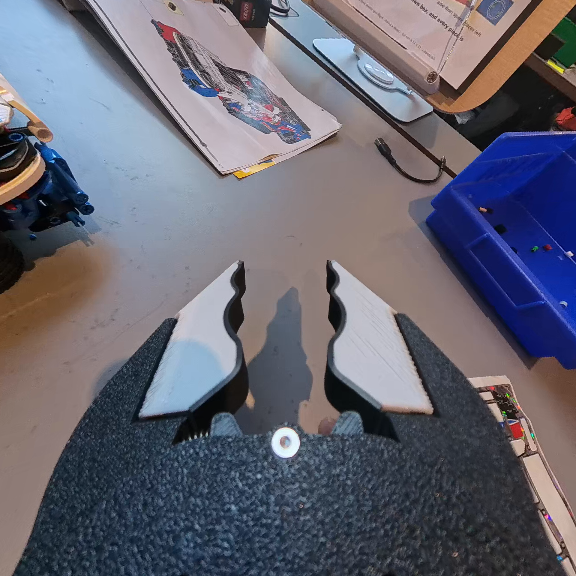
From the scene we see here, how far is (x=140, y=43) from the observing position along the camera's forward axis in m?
0.237

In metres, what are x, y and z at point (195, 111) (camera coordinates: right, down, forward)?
(-0.092, -0.175, 0.239)

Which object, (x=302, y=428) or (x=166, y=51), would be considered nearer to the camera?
(x=302, y=428)

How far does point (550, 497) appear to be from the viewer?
0.613 feet

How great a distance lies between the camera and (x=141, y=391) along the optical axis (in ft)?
0.216

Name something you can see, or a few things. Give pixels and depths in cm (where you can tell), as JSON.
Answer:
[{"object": "sticker sheet", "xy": [523, 436], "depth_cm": 20.5}, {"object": "black cable", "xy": [387, 152]}, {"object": "blue bin", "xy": [514, 243]}]

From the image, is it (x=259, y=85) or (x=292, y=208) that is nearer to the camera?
(x=292, y=208)

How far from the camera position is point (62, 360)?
0.423 ft

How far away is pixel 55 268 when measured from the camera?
0.482 ft

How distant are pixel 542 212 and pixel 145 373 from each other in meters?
0.580

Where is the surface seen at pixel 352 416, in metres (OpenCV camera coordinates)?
(0.016, 0.032, 0.060)

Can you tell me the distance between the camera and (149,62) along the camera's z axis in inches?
9.24

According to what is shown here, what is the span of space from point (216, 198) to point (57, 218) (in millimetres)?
108

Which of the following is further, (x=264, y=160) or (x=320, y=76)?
(x=320, y=76)

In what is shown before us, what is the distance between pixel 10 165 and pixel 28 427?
0.390 feet

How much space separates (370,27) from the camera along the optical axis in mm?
317

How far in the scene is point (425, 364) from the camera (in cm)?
7.5

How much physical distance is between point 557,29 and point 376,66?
1445mm
